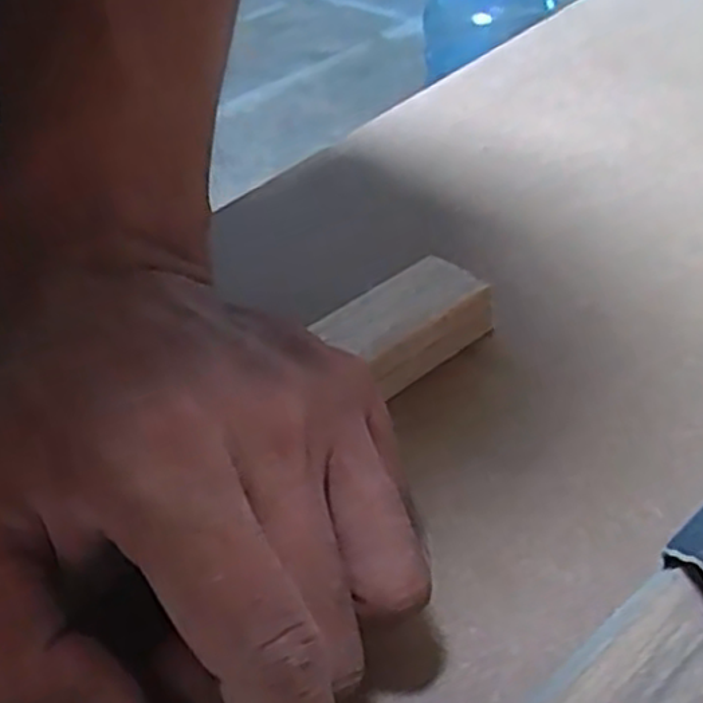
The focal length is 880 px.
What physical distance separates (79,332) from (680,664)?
14.9 cm

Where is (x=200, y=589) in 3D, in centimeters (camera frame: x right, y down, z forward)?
(-2.7, 4.2, 15.2)

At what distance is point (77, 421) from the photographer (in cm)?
17.0

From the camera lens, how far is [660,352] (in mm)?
285

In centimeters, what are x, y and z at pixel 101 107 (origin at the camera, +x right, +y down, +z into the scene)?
(-6.1, -5.7, 23.7)

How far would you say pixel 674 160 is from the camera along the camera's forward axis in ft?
1.328

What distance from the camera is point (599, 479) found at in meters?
0.244

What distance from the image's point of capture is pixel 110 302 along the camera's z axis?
0.213 metres

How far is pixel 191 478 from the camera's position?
0.163m

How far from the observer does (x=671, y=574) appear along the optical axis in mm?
188

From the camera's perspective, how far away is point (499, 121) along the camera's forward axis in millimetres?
438

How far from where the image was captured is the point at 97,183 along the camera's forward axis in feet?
0.763

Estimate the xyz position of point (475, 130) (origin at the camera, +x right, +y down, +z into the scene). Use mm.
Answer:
(59, -98, 430)
